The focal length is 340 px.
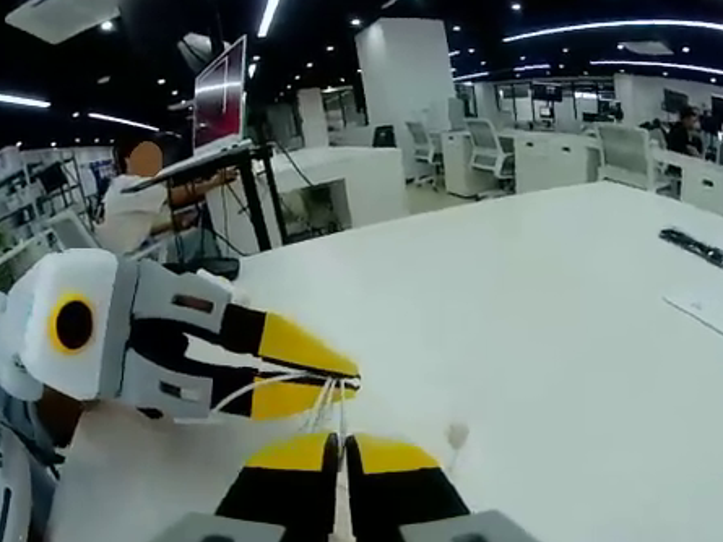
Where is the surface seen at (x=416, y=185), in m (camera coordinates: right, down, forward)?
(0.763, -1.174, 4.570)

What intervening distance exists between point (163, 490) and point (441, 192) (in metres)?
4.309

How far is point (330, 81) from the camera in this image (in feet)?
17.183

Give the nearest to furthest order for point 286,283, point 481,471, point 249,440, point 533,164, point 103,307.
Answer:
point 103,307
point 481,471
point 249,440
point 286,283
point 533,164

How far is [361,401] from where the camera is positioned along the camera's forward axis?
21.6 centimetres

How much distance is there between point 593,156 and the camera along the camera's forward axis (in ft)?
6.580

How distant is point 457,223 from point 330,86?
5.722m

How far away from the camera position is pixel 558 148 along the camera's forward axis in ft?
7.540

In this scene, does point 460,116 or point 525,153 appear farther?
point 460,116

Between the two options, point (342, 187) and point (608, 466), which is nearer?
point (608, 466)

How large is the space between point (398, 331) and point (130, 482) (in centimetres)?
23.8

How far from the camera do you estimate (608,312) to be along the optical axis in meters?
0.253

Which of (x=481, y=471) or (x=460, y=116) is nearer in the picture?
(x=481, y=471)

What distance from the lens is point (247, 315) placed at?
165mm

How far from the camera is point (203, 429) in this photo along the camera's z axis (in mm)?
201

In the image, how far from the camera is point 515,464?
0.492 feet

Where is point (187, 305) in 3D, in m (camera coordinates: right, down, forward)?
(-0.087, 0.017, 0.156)

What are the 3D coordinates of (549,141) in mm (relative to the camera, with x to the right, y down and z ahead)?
(1552, -1068, 2362)

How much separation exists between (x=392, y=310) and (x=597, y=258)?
26.9 centimetres

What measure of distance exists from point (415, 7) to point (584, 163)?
349.5cm

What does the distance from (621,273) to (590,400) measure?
21.4cm

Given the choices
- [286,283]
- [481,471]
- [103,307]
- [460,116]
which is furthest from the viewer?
[460,116]

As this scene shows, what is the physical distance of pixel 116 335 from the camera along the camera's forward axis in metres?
0.133
